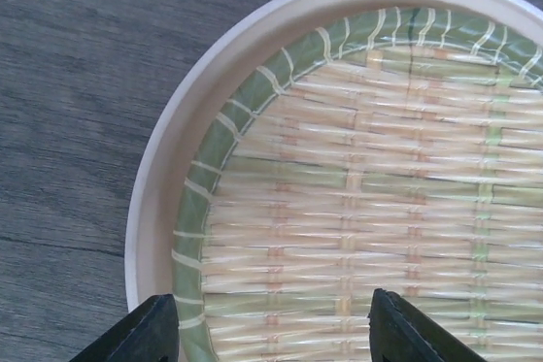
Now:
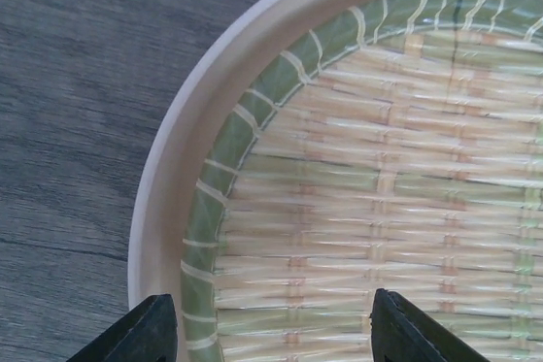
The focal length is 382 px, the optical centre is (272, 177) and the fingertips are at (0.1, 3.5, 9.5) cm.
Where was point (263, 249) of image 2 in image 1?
[245, 240]
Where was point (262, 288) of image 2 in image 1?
[244, 274]
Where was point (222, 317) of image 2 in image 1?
[209, 301]
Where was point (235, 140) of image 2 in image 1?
[218, 144]
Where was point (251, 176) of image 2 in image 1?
[232, 175]
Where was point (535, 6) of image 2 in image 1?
[478, 25]
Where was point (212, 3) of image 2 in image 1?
[198, 23]
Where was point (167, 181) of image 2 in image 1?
[159, 180]
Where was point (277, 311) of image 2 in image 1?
[258, 295]
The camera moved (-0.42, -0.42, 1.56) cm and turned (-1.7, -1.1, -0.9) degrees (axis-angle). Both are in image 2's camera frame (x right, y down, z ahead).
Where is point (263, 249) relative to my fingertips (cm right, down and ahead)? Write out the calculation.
In image 1: (245, 240)
Lens distortion: small
With the camera's turn undone = (245, 240) rotated by (1.7, 1.1, 0.9) degrees = (252, 228)
Parallax in y = 228 - 249 = -21 px
Pixels from centre = 228 - 177 = 51 px
Depth = (focal length × move down - pixels from centre × move ahead) / parallax = (382 × (-0.42) - 51 × 1.56) / (-21) = (-160.44 - 79.56) / (-21) = -240 / (-21) = 11.4 cm
Right of the camera = (x - centre x) × depth / focal length = (263 - 272) × 11.4 / 382 = -0.3 cm
Down from the camera = (y - centre y) × depth / focal length = (249 - 177) × 11.4 / 382 = 2.1 cm
From the fingertips = (right, down, depth) - fingertips = (-0.3, 2.1, 11.4) - (0.1, 3.5, 9.5) = (-0.4, -1.4, 1.9) cm
Between the fingers? no
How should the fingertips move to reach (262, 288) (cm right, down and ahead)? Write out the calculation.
In image 1: (244, 274)
Lens distortion: small
With the camera's turn undone = (244, 274) rotated by (1.7, 1.1, 0.9) degrees = (250, 262)
Parallax in y = 262 - 288 = -26 px
Pixels from centre = 262 - 177 = 85 px
Depth = (focal length × move down - pixels from centre × move ahead) / parallax = (382 × (-0.42) - 85 × 1.56) / (-26) = (-160.44 - 132.6) / (-26) = -293.04 / (-26) = 11.3 cm
Right of the camera = (x - centre x) × depth / focal length = (262 - 272) × 11.3 / 382 = -0.3 cm
Down from the camera = (y - centre y) × depth / focal length = (288 - 177) × 11.3 / 382 = 3.3 cm
From the fingertips = (right, down, depth) - fingertips = (-0.3, 3.3, 11.3) - (0.1, 3.5, 9.5) = (-0.4, -0.2, 1.8) cm
Between the fingers? no
